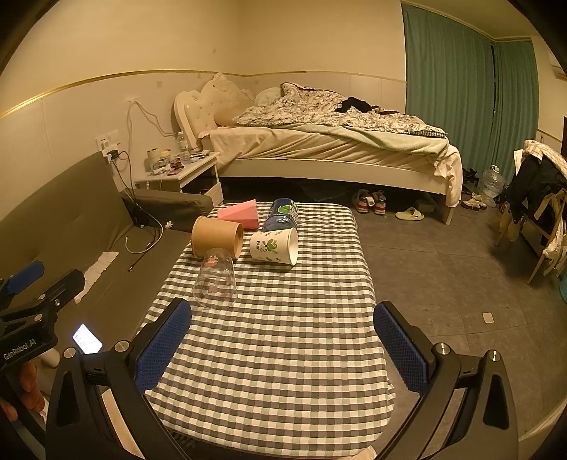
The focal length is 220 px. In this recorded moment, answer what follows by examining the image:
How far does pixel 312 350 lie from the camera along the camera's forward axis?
27.8cm

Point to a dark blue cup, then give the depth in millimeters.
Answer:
(281, 212), 461 millimeters

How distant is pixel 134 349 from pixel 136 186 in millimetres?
1393

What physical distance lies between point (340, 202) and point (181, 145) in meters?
1.215

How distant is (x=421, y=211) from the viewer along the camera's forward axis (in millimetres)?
1502

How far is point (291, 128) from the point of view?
4.426 feet

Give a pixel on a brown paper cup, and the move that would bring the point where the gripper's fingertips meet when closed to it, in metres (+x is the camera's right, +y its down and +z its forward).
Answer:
[217,236], offset (-0.124, -0.039, 0.266)

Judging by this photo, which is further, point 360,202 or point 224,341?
point 360,202

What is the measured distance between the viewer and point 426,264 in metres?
1.073

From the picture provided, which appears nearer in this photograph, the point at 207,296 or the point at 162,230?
the point at 207,296

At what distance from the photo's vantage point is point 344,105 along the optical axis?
61.20 inches

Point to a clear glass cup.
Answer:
[215,279]

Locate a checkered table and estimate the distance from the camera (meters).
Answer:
(276,354), 0.276 meters

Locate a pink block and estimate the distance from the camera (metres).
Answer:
(241, 214), 0.493 metres

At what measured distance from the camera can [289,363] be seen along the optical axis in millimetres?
263

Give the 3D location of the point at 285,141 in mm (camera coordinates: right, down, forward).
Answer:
(14, -633, 1350)

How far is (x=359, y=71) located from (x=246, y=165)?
2004mm

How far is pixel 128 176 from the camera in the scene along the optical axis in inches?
40.58

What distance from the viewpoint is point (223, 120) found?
1580 millimetres

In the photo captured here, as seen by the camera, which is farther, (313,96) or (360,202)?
(313,96)

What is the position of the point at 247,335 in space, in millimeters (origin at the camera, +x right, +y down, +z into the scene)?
(-55, 148, 301)

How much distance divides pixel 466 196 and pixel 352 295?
94.05 inches
